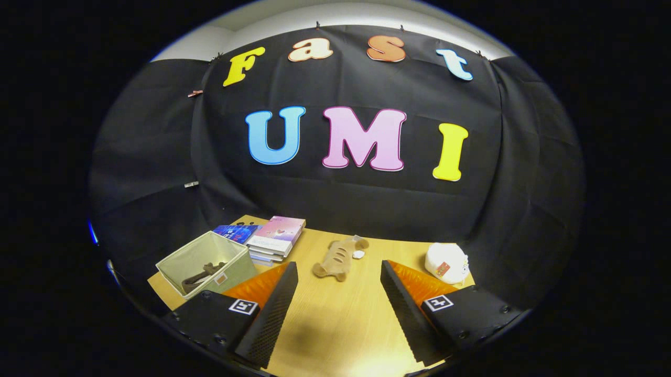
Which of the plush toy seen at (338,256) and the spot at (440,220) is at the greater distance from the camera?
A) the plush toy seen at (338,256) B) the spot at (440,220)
B
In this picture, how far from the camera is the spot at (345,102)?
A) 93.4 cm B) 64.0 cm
B
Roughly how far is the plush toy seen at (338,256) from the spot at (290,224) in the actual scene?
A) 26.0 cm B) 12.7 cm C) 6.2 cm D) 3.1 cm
A
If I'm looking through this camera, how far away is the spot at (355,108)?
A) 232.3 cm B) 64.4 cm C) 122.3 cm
B
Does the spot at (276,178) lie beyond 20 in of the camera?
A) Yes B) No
A
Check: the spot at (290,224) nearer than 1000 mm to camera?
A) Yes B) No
A
